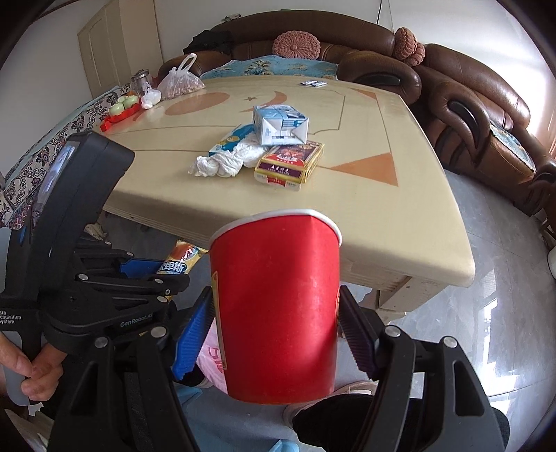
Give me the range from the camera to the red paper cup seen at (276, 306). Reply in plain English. The camera is separated from the red paper cup seen at (276, 306) by 82 mm.
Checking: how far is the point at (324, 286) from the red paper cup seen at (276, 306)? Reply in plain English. The real-world distance between the point at (324, 286) and the red paper cup seen at (276, 306) is approximately 23 mm.
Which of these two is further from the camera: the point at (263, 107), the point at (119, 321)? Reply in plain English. Given the point at (263, 107) and the point at (119, 321), the farther one from the lens is the point at (263, 107).
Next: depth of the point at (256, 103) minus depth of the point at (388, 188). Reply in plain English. The additional distance from the camera to the point at (256, 103), beyond the point at (388, 188), is 209 mm.
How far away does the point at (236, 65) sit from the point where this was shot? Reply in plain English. The estimated depth of the point at (236, 65) from the camera is 1133 mm.
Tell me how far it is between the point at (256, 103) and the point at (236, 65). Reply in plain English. The direct distance between the point at (256, 103) and the point at (236, 65) works out to 1110 mm.
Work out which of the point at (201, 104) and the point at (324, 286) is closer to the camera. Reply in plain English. Looking at the point at (201, 104) and the point at (324, 286), what sits nearer the lens is the point at (324, 286).
